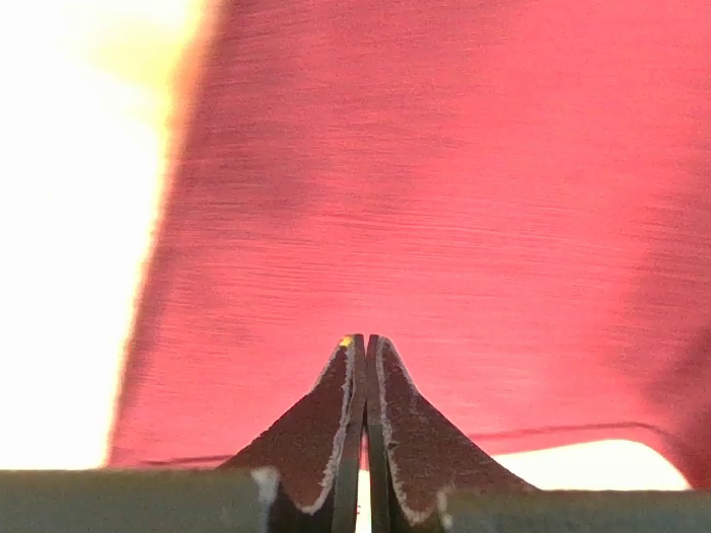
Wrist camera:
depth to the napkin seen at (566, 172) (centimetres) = 18.9
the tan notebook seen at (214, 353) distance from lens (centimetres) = not in the image
